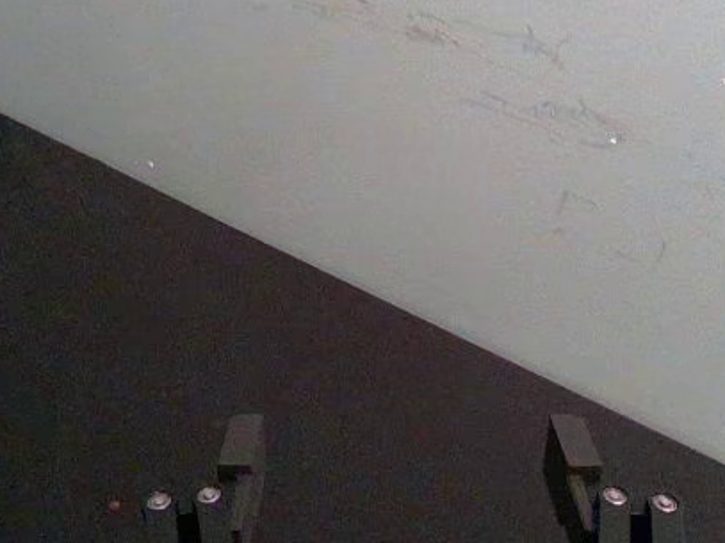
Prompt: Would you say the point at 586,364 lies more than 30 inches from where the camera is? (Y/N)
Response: N.

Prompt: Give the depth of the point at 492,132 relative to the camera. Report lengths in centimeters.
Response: Approximately 39.8 centimeters.

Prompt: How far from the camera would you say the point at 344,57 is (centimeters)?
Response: The depth is 40.4 centimeters.

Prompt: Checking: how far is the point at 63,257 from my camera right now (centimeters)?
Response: I'd estimate 37.9 centimeters.

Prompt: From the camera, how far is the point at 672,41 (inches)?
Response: 13.8 inches or so.

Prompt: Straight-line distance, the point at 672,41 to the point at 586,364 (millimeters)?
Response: approx 201 millimeters

